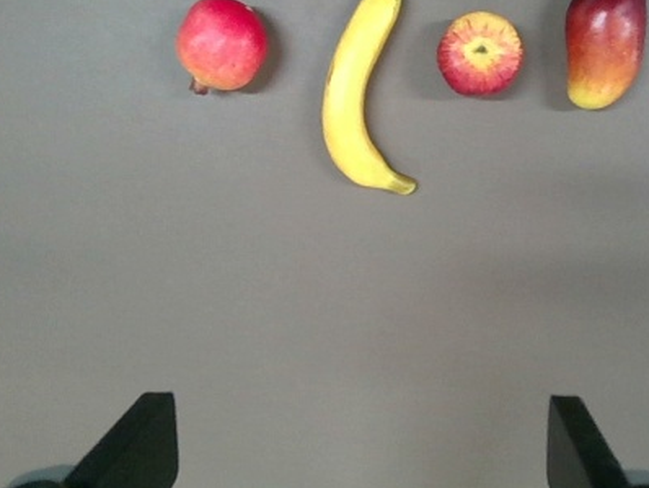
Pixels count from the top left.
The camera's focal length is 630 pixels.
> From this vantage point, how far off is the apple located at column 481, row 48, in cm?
52.1 cm
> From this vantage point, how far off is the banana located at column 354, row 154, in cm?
57.1 cm
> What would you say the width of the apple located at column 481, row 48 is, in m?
0.070 m
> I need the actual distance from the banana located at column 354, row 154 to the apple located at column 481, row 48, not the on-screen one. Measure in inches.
5.8 in
